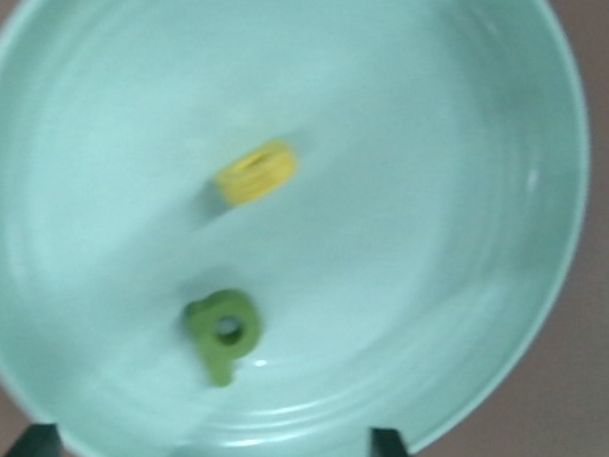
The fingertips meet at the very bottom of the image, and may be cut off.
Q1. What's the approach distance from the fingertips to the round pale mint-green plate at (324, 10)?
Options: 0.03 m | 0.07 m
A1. 0.03 m

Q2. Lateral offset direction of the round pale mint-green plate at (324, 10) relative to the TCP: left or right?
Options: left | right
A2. right

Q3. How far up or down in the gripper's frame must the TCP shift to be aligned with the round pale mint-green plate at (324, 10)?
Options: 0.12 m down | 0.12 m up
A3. 0.12 m up

